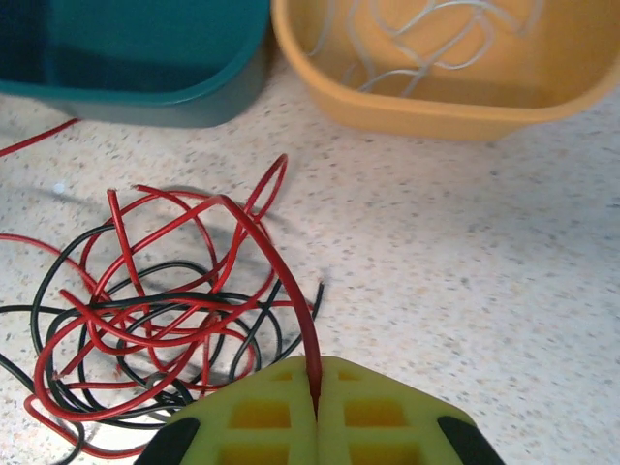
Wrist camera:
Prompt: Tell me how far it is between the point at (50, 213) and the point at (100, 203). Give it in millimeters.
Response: 32

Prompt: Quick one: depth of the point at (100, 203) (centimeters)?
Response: 23.2

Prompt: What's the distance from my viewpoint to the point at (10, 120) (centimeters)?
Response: 23.8

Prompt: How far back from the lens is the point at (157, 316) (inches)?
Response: 8.8

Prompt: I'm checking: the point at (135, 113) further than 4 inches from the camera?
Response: Yep.

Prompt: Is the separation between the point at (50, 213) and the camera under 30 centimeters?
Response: Yep.

